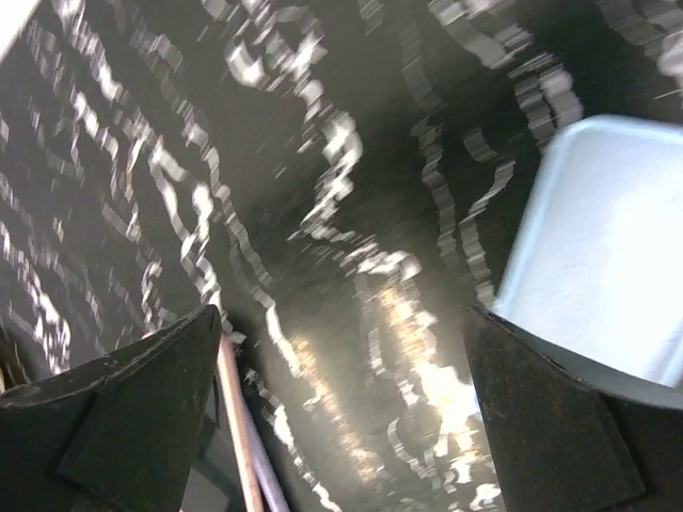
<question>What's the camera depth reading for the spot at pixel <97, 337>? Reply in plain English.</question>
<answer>Close to 14.0 in.</answer>
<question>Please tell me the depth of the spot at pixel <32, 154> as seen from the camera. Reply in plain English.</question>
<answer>I'd estimate 13.2 in.</answer>
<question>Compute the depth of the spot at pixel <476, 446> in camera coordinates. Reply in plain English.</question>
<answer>9.2 in from the camera.</answer>
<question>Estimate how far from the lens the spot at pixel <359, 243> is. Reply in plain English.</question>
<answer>The camera is 9.2 in from the spot at pixel <359, 243>.</answer>
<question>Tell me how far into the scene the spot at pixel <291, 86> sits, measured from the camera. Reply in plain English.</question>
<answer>9.0 in, roughly.</answer>
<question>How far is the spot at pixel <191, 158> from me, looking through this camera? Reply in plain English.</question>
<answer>I'd say 10.5 in.</answer>
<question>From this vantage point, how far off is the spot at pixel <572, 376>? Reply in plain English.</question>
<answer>It's roughly 3.3 in from the lens.</answer>
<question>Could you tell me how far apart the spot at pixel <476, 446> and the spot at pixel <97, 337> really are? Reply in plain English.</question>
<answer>12.3 in or so.</answer>
